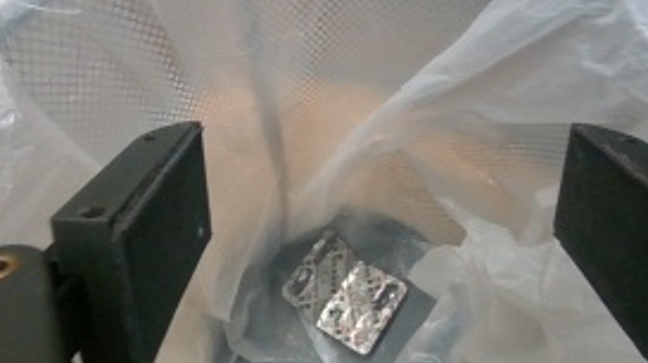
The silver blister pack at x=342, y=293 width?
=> 71 mm
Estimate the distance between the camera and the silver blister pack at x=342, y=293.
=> 355 mm
